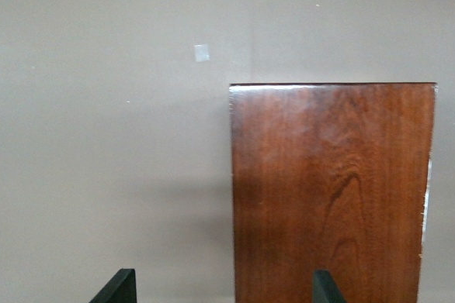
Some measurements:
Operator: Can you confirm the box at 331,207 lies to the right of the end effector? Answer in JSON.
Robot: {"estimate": true}
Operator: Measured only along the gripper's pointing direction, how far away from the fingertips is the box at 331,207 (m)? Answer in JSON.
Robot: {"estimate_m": 0.228}
